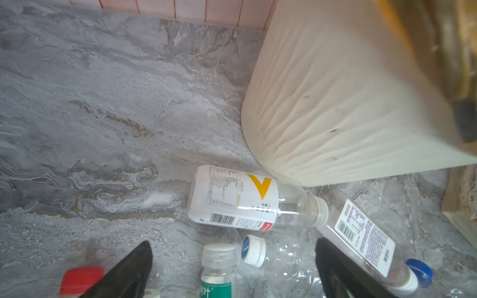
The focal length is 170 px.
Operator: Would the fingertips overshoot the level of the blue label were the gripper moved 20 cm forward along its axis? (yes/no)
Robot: yes
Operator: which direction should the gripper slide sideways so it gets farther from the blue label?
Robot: left
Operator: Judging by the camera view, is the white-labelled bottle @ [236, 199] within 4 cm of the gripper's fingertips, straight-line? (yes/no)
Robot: no
